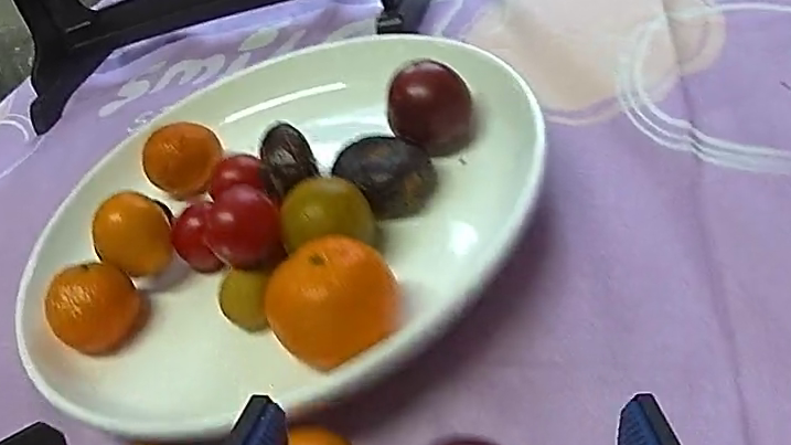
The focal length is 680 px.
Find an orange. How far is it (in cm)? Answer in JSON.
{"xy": [331, 293], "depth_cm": 21.6}
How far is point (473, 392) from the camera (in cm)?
22.3
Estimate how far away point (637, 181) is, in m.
0.27
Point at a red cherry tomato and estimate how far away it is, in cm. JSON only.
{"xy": [239, 218], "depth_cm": 24.0}
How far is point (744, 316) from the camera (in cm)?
21.3
